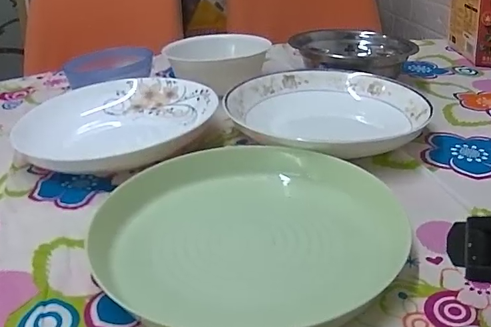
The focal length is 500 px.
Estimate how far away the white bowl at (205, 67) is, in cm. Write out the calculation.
Actual size ≈ 9.0 cm
Opposite edges: (171, 65), (262, 65)
Size in the image = 262 − 171 = 91 px
Distance = focal length × actual size ÷ size in the image = 500 × 9.0 ÷ 91 = 49.5 cm
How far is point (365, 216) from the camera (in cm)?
30.0
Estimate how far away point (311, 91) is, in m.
0.463
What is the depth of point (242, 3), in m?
1.025
